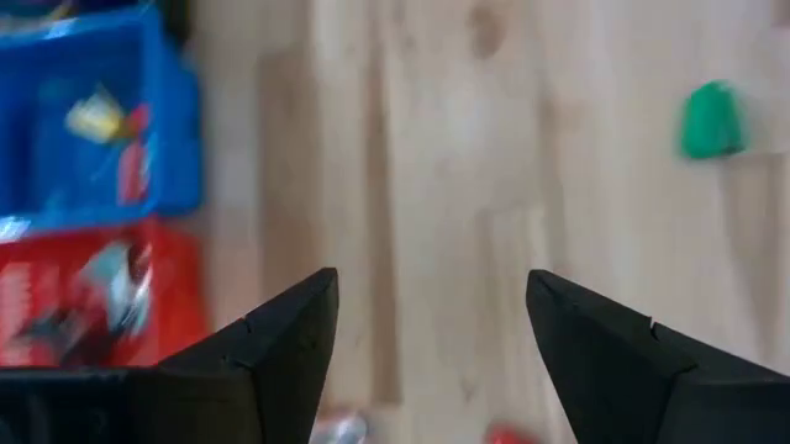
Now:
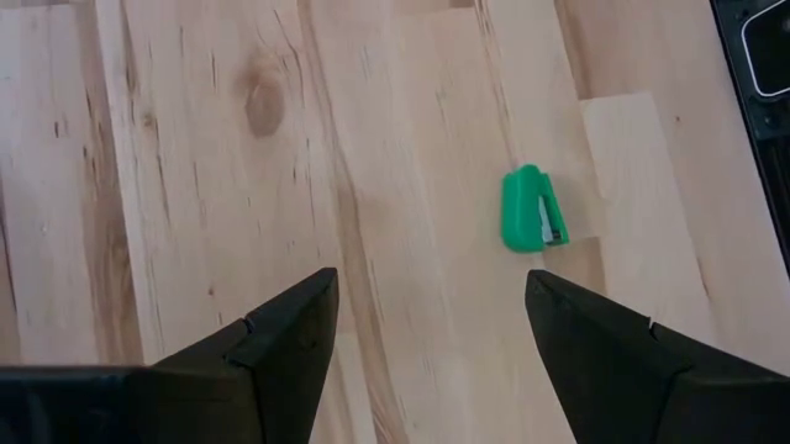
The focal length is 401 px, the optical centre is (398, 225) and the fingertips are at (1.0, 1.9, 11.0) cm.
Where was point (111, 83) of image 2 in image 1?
[386, 19]
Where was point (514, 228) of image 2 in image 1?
[693, 139]
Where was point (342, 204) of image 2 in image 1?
[543, 117]
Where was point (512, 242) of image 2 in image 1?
[689, 149]
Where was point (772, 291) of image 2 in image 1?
out of view
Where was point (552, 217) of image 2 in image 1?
[732, 127]
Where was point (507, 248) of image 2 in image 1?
[682, 157]
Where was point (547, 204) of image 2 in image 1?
[726, 116]
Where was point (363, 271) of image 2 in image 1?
[556, 179]
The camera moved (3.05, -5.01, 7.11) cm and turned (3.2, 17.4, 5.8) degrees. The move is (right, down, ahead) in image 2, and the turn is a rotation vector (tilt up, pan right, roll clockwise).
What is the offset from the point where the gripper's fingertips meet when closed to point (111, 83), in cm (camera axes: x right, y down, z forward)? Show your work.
In image 1: (386, 19)
Lens distortion: small
Without the rotation = (386, 19) rotated by (-3.2, -17.4, -5.8) degrees = (240, 43)
Parallax in x = 240 − 111 = 129 px
Pixels from centre = 240 − 398 = -158 px
Depth = (focal length × move right − pixels from centre × move ahead) ÷ parallax = (401 × 3.05 − (-158) × 7.11) ÷ 129 = (1223.05 − (-1123.38)) ÷ 129 = 2346.43 ÷ 129 = 18.2 cm
Right of the camera ≈ -13.2 cm
Down from the camera ≈ -6.5 cm
From the fingertips = (right, down, depth) − fingertips = (-13.2, -6.5, 18.2) − (1.0, 1.9, 11.0) = (-14.2, -8.4, 7.2) cm
Between the fingers? no
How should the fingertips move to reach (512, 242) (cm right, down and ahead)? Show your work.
In image 1: (689, 149)
Lens distortion: small
Without the rotation = (689, 149) rotated by (-3.2, -17.4, -5.8) degrees = (525, 162)
Parallax in y = 162 − 242 = -80 px
Pixels from centre = 162 − 225 = -63 px
Depth = (focal length × move down − pixels from centre × move ahead) ÷ parallax = (401 × (-5.01) − (-63) × 7.11) ÷ (-80) = (-2009.01 − (-447.93)) ÷ (-80) = -1561.08 ÷ (-80) = 19.5 cm
Right of the camera = (x − centre x) × depth ÷ focal length = (512 − 398) × 19.5 ÷ 401 = 5.5 cm
Down from the camera = (y − centre y) × depth ÷ focal length = (242 − 225) × 19.5 ÷ 401 = 0.8 cm
From the fingertips = (right, down, depth) − fingertips = (5.5, 0.8, 19.5) − (1.0, 1.9, 11.0) = (4.5, -1.1, 8.5) cm
Between the fingers? no
